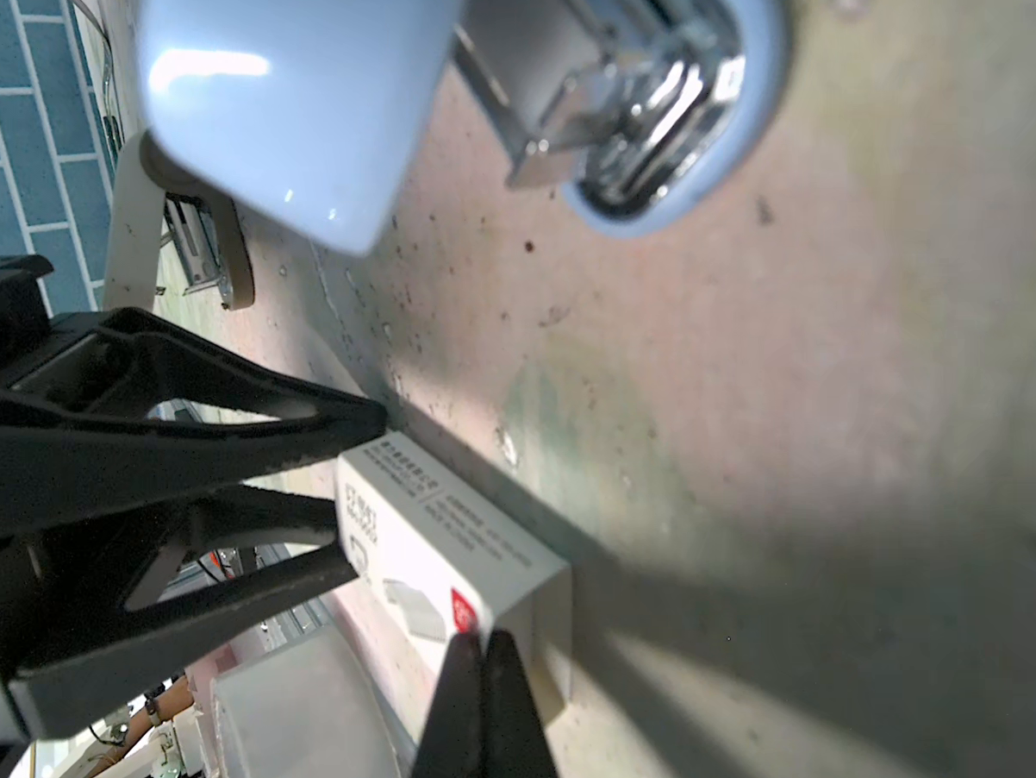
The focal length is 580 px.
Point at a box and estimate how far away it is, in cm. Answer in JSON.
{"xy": [458, 572], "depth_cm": 9.4}
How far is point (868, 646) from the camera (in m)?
0.06
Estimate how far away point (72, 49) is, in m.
0.60
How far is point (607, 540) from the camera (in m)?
0.08
